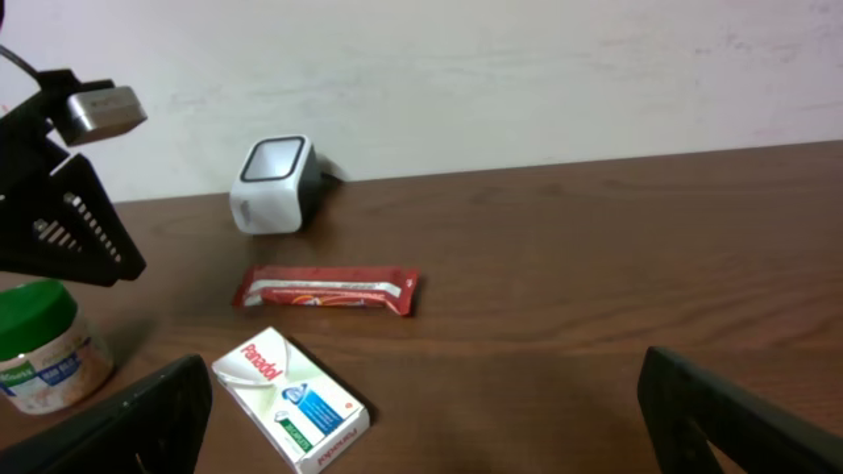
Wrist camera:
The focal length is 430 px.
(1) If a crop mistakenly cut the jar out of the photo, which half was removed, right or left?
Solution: left
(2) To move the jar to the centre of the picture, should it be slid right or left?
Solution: right
